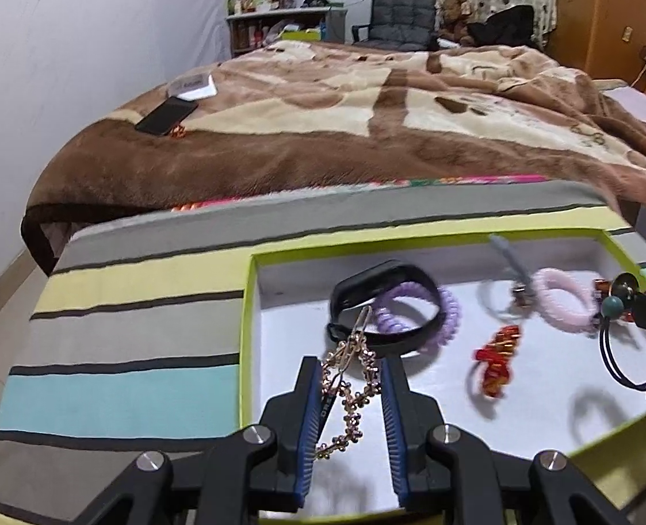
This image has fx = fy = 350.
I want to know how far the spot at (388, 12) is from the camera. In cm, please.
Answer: roughly 193.6 centimeters
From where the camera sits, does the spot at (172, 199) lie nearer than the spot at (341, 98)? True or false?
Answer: true
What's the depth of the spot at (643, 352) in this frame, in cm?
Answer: roughly 16.7 centimeters
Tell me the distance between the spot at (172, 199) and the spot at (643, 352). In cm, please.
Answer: roughly 58.3 centimeters
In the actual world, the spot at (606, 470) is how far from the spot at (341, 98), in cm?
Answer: roughly 78.6 centimeters
